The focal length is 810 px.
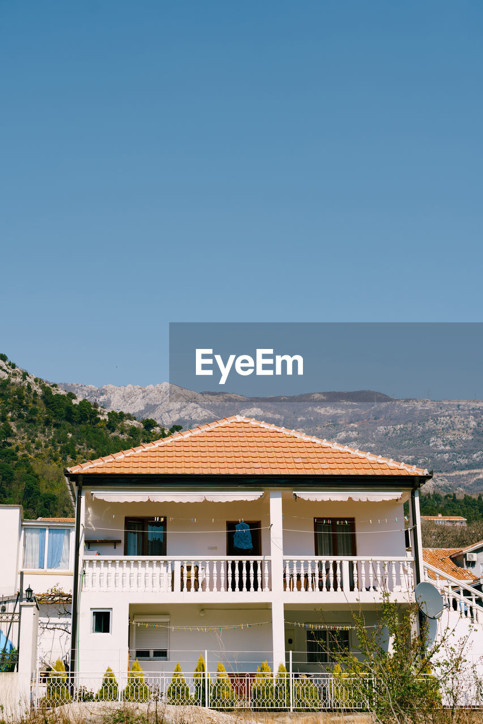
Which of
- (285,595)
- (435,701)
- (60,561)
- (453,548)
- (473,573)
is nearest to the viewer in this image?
(435,701)

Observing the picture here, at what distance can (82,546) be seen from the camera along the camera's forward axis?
2141 centimetres

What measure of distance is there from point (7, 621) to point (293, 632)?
970 centimetres

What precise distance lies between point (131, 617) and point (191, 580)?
2.12m

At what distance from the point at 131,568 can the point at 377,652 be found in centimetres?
731

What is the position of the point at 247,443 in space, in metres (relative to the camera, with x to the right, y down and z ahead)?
(0.17, 2.40, 23.97)

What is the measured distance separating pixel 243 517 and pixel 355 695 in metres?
8.30

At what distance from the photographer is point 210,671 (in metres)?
21.6

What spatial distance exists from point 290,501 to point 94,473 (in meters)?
5.74

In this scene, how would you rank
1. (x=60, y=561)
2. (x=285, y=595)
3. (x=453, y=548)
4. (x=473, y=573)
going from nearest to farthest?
(x=285, y=595)
(x=60, y=561)
(x=473, y=573)
(x=453, y=548)

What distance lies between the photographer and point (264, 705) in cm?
1875

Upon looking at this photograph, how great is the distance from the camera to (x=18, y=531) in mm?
31734

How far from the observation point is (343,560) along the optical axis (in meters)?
21.7

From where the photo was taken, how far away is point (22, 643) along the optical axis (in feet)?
52.1

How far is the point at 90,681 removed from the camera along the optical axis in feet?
63.8

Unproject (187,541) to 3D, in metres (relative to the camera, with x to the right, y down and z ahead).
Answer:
(-1.54, 5.09, 23.02)

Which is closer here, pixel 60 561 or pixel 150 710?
pixel 150 710

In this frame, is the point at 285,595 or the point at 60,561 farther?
the point at 60,561

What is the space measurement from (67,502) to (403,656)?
65.4m

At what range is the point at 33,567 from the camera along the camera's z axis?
105ft

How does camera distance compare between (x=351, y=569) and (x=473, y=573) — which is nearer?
(x=351, y=569)

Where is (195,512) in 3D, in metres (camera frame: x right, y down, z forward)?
(-1.32, 4.33, 23.31)

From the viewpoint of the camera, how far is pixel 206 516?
23.3 meters
